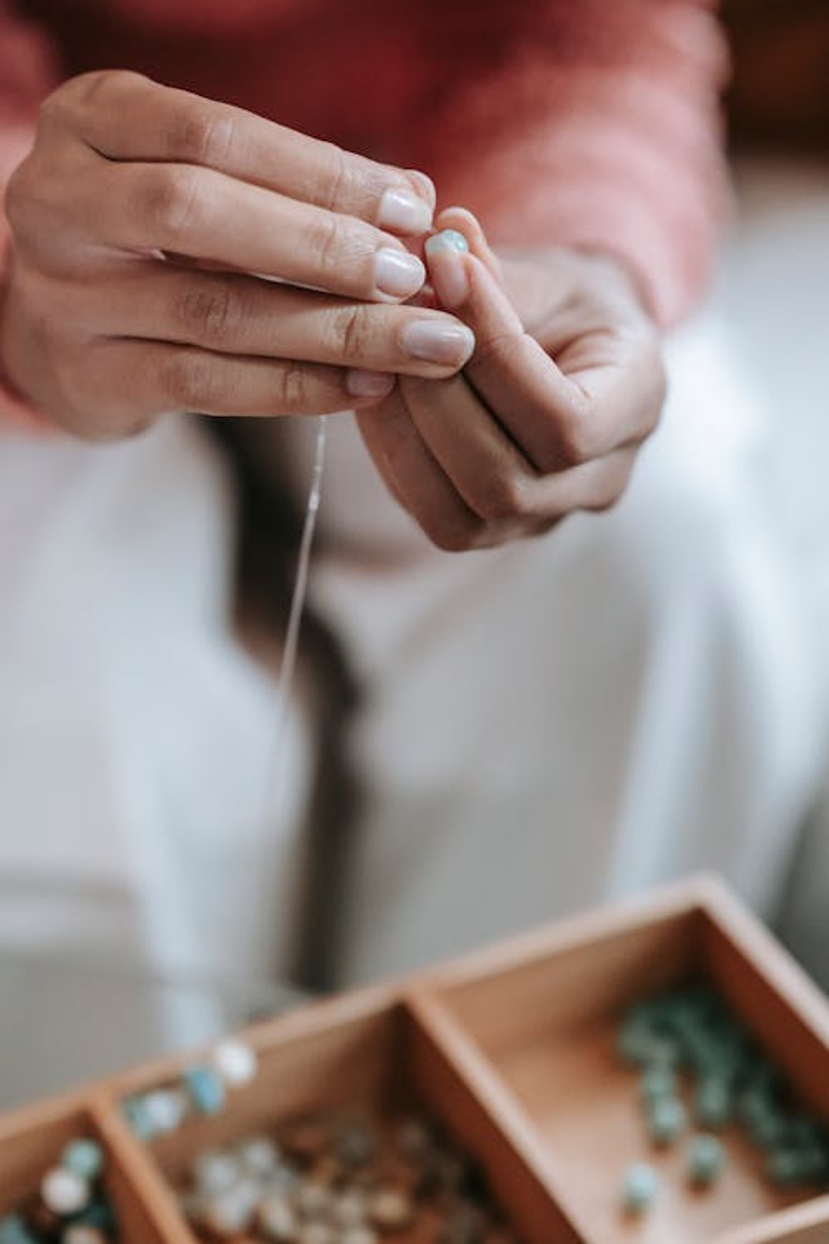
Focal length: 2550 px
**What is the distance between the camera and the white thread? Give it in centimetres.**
approx. 53.7 cm

